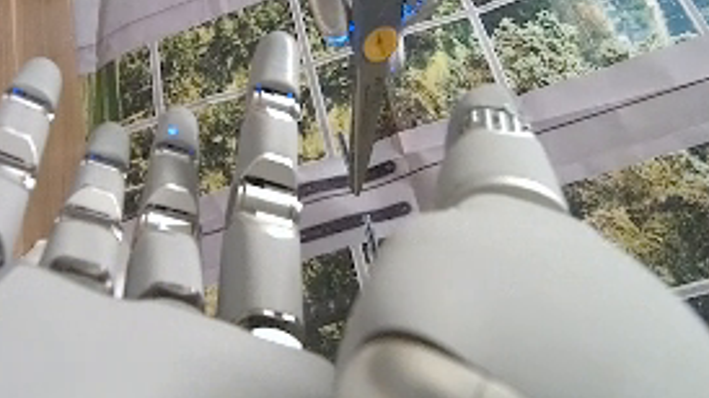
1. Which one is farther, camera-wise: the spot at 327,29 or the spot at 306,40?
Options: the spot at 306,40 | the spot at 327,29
the spot at 306,40
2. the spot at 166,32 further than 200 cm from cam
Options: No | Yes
No
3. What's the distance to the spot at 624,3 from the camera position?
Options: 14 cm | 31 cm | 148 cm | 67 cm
67 cm
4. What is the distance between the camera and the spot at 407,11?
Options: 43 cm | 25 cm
25 cm
